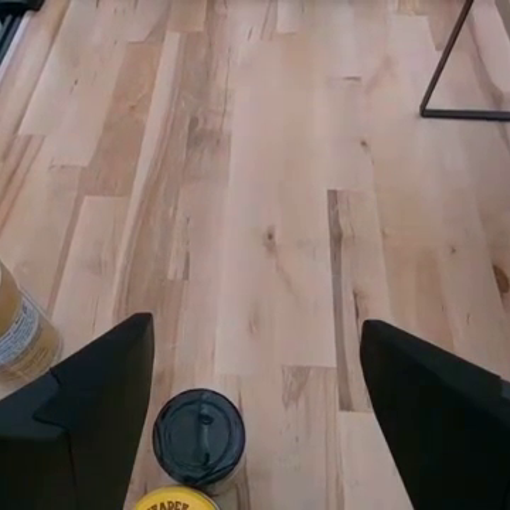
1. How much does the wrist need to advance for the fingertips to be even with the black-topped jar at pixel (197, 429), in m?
0.080 m
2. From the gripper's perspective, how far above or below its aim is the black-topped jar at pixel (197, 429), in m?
down: 0.098 m
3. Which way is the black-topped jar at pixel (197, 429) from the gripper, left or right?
left
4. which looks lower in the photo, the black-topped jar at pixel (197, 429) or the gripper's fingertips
the black-topped jar at pixel (197, 429)
